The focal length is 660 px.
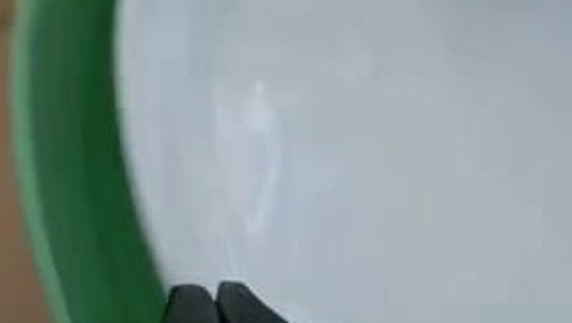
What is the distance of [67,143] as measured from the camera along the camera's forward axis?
5.49 inches

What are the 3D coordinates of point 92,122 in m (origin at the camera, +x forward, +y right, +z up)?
(0.144, -0.044, 0.009)

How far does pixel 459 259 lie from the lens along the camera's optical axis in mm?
181

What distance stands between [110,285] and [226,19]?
7.8 centimetres

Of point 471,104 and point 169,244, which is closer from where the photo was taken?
point 169,244

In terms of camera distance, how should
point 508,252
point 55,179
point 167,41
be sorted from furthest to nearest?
point 508,252 > point 167,41 > point 55,179

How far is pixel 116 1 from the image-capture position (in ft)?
0.516

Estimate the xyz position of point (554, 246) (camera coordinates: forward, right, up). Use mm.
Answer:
(197, 72, -24)

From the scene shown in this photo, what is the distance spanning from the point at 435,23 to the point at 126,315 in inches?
5.07

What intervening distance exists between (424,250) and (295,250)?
38 mm

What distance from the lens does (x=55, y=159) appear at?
0.137m

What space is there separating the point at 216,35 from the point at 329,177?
46 millimetres

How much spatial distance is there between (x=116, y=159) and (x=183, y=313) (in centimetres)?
6.2

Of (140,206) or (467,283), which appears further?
(467,283)

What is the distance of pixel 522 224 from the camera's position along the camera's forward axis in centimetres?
19.6

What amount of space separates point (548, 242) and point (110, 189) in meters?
0.124

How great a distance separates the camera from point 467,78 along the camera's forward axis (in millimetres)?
207

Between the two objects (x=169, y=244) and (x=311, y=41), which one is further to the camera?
(x=311, y=41)

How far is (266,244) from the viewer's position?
0.512 feet

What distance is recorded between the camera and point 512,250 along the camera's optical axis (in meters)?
0.190

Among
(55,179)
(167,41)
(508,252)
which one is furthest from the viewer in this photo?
(508,252)

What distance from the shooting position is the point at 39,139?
0.138 m

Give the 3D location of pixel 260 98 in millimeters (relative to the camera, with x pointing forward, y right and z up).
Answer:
(170, -7, 16)
